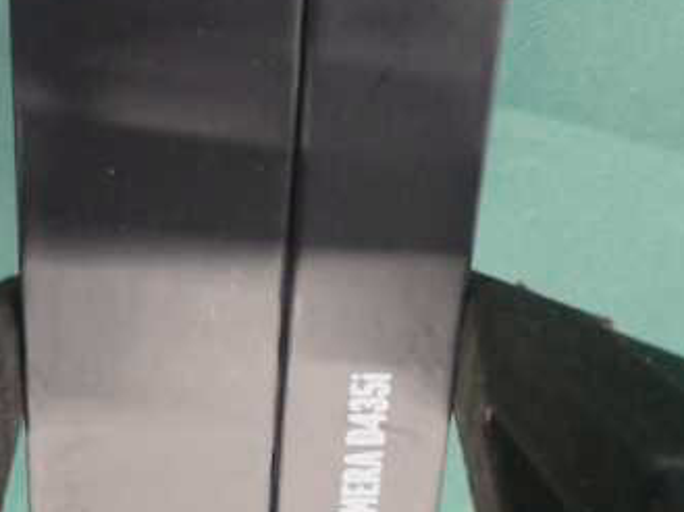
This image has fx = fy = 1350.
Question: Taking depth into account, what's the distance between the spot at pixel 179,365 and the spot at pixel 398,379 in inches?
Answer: 0.9 inches

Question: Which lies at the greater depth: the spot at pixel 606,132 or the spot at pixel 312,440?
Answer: The spot at pixel 606,132

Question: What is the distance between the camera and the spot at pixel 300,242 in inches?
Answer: 5.2 inches

